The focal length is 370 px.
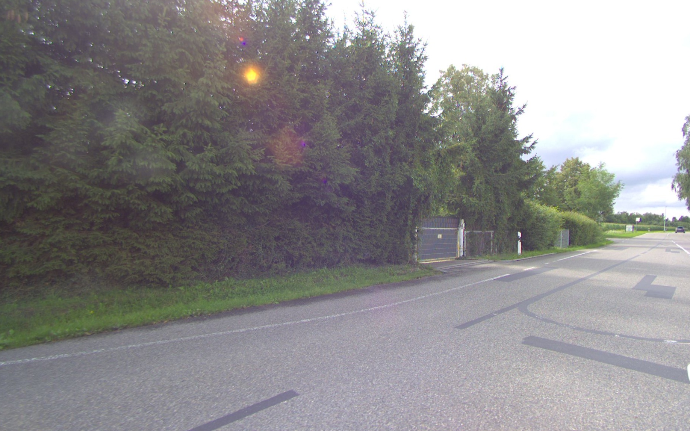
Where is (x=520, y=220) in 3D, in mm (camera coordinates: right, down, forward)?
(9360, 239, 19636)

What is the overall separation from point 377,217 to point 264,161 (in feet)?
15.4

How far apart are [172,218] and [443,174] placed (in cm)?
971

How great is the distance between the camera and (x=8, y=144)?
6254 mm

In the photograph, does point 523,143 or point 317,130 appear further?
point 523,143

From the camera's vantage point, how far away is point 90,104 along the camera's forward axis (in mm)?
6547

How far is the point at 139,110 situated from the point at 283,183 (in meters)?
3.13

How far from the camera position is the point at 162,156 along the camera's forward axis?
7005 mm

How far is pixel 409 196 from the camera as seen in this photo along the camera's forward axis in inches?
488

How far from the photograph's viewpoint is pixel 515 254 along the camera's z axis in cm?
1691

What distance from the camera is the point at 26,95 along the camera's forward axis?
20.8 feet

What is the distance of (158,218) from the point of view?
23.8 ft

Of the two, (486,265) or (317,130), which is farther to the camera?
(486,265)

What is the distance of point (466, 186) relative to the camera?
17.7 meters

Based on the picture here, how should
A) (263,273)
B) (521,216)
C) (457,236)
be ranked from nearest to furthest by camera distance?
(263,273)
(457,236)
(521,216)

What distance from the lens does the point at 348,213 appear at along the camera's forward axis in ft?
37.5

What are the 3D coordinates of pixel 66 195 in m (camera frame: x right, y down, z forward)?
(-4.99, -0.34, 6.67)

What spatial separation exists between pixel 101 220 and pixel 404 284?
6.56 m

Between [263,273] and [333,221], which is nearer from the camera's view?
[263,273]

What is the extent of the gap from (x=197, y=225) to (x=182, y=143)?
176 centimetres

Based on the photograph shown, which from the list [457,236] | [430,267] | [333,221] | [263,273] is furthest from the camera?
[457,236]

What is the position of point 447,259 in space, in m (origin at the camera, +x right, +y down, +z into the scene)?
(4.18, 1.70, 14.98)

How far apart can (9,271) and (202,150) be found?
143 inches
